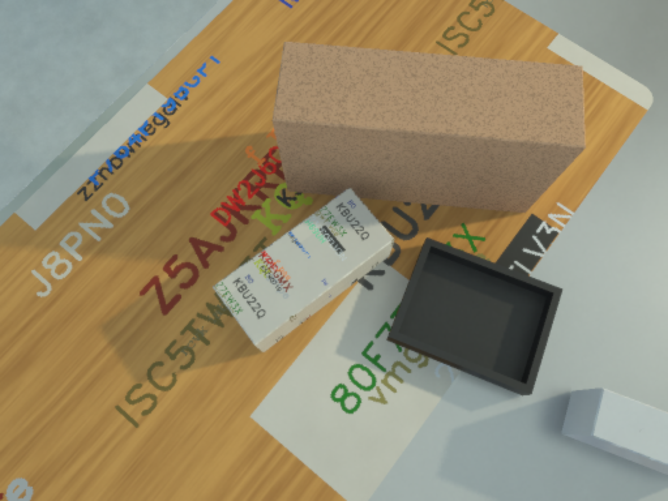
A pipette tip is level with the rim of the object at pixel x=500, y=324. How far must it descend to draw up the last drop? approximately 12 millimetres
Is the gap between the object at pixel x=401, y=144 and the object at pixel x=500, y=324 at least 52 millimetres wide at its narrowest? nope
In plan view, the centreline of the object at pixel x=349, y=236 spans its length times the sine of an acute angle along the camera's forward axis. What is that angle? approximately 38°
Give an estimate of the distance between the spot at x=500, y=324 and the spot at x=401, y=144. approximately 129 millimetres
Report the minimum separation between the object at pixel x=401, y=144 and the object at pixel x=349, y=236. approximately 8 millimetres
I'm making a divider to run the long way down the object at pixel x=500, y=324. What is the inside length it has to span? approximately 77 millimetres
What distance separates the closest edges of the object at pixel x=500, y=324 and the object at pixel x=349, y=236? approximately 17 millimetres
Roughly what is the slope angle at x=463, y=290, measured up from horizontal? approximately 0°
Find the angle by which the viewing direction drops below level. approximately 73°
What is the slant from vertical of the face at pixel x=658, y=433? approximately 90°
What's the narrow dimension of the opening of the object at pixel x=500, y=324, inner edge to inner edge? approximately 57 millimetres
